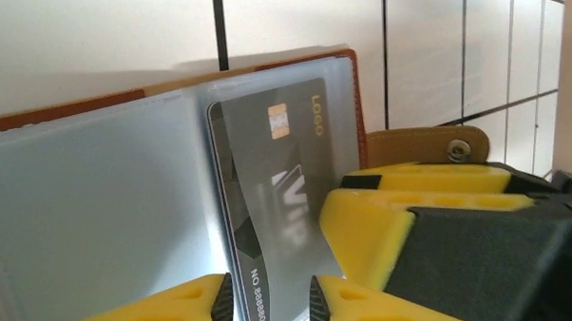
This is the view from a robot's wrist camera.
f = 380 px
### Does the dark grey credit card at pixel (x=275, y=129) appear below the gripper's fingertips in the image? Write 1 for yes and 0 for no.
0

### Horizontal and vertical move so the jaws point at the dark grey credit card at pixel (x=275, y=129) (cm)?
right: 0.1 centimeters, up: 2.3 centimeters

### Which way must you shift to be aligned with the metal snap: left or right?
right

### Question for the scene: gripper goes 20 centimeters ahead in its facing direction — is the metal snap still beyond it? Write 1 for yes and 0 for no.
0

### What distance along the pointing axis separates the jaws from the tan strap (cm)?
8.4 centimeters

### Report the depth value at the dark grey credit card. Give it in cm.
12.9 centimeters

